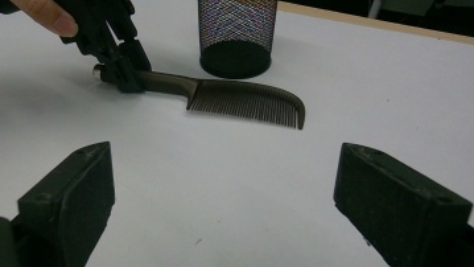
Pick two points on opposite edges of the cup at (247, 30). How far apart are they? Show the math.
Real span ≈ 7.5 cm
Edge pixels: (200, 30), (273, 30)
Apparent span = 273 - 200 = 73 px
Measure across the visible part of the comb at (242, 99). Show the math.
Real span ≈ 16.0 cm
Edge pixels: (142, 83), (304, 110)
Apparent span = √((304 - 142)² + (110 - 83)²) = 164 px
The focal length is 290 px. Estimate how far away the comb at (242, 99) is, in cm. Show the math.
Distance from the camera = focal length × real span / apparent span = 290 × 16.0 / 164 = 28.3 cm
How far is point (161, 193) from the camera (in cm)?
20.7
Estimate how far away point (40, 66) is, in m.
0.349
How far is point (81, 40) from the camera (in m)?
0.233
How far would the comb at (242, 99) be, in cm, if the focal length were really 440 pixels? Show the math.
Distance from the camera = focal length × real span / apparent span = 440 × 16.0 / 164 = 42.9 cm
